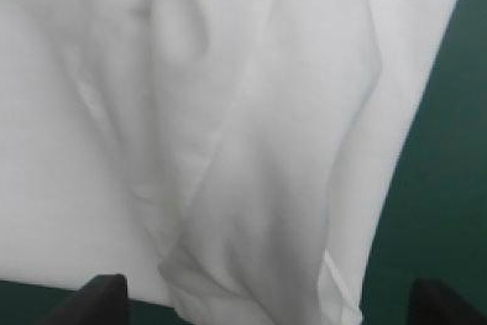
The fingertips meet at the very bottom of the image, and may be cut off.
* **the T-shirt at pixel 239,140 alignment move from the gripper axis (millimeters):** 7 left, 26 up
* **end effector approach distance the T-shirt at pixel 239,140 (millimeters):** 36
